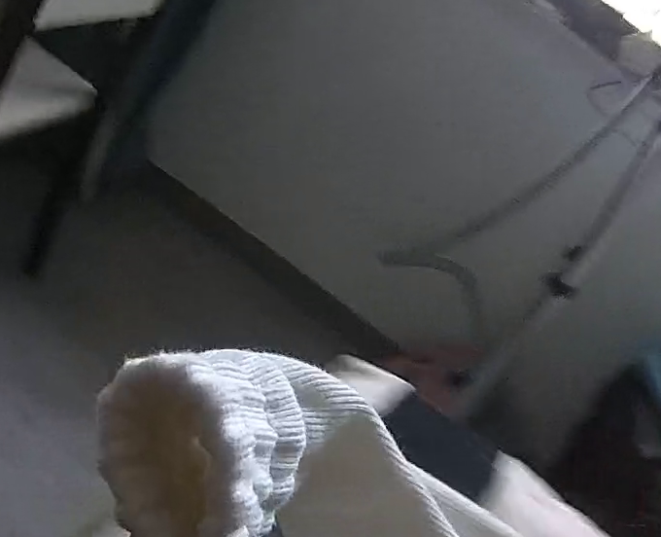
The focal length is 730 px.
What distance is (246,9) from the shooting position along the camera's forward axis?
1619 millimetres

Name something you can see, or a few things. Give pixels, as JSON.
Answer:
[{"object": "striped bed", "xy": [542, 524]}]

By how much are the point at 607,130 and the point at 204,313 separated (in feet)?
3.03

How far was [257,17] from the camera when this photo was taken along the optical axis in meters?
1.62

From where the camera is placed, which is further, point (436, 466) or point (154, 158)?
point (154, 158)

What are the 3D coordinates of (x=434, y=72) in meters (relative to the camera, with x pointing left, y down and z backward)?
(-0.233, -0.425, -1.536)

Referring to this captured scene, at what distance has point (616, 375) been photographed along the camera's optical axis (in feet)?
4.65

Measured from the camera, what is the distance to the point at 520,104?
1.49 metres

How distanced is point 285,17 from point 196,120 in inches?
13.47

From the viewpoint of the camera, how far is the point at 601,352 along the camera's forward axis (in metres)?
1.56

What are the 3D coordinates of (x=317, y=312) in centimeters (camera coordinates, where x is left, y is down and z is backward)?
(3.1, 10.6, -174.8)

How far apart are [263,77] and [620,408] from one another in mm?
1057

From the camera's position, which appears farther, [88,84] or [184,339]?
[184,339]

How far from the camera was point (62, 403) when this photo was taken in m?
1.16

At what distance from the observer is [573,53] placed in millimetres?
1431

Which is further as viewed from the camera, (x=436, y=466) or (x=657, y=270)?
(x=657, y=270)

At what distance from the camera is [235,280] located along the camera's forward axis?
1.69 meters

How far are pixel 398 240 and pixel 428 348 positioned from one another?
0.861ft
